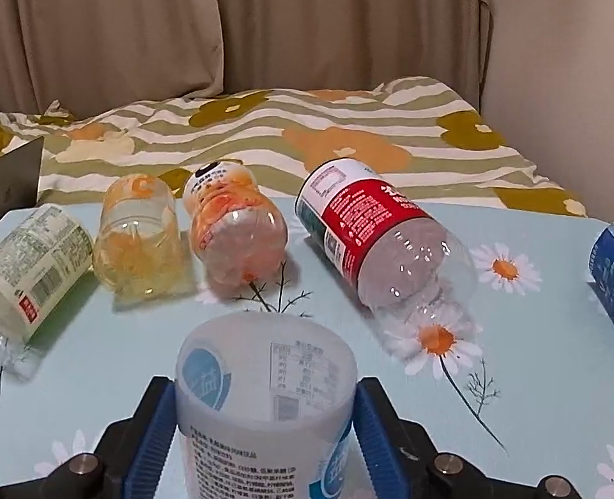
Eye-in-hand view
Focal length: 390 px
[request] nearer the camera? the spot at (195, 105) or the spot at (508, 348)
[reply] The spot at (508, 348).
[request] the spot at (112, 81) or the spot at (206, 199) nearer to camera
[reply] The spot at (206, 199).
[request] I'd like the distance from the camera to the spot at (264, 47). A rough figure will do.
[reply] 1.35 m.
[request] Does the spot at (266, 253) appear closer to the camera than the spot at (82, 479) in this picture? Yes or no?
[reply] No.
